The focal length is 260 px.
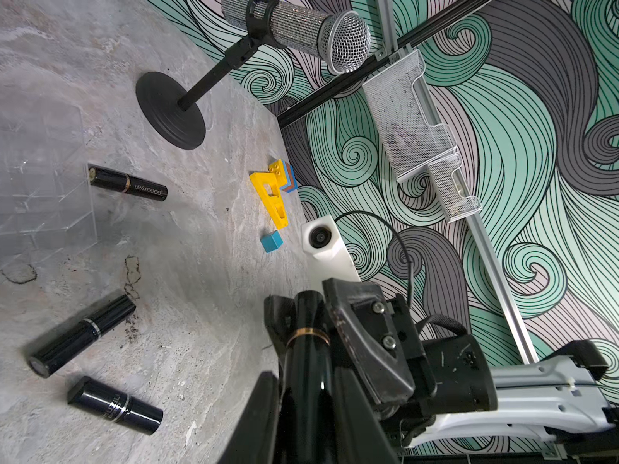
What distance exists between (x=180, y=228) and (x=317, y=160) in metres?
0.580

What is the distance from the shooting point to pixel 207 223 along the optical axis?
0.402m

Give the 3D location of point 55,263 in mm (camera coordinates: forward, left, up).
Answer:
(221, 220, -25)

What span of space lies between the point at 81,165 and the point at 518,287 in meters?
0.822

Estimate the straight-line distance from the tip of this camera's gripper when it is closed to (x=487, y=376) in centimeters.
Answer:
17.9

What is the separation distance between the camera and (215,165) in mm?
469

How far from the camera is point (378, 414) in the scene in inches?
6.24

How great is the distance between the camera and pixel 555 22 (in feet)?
1.962

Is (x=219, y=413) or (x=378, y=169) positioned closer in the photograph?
(x=219, y=413)

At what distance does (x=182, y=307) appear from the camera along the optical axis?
1.037 ft

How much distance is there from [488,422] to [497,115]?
63.9 centimetres

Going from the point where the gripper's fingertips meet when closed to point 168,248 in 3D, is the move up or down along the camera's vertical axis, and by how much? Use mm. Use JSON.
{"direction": "up", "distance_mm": 32}

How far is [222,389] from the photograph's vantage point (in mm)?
326

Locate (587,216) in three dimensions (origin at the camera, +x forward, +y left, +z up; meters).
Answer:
(0.569, -0.598, 0.032)

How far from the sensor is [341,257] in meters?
0.237

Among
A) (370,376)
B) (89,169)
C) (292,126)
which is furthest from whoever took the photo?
(292,126)

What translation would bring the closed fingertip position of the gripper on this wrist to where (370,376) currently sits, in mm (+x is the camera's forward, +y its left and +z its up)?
(43, -33, -20)

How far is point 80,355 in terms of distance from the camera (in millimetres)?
215

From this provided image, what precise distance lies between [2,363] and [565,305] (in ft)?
2.864

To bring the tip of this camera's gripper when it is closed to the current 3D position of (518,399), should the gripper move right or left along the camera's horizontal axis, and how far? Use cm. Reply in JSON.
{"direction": "right", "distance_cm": 21.6}

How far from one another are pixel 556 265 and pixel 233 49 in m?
0.753

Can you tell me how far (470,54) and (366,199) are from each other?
0.420m

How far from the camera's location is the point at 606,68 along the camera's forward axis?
1.855 feet

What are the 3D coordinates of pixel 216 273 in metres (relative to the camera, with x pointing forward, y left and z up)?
(0.384, 0.139, -0.058)

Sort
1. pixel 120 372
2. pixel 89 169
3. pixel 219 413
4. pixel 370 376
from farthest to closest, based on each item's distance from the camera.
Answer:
1. pixel 219 413
2. pixel 89 169
3. pixel 120 372
4. pixel 370 376

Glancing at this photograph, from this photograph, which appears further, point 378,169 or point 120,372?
point 378,169

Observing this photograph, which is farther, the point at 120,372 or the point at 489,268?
the point at 489,268
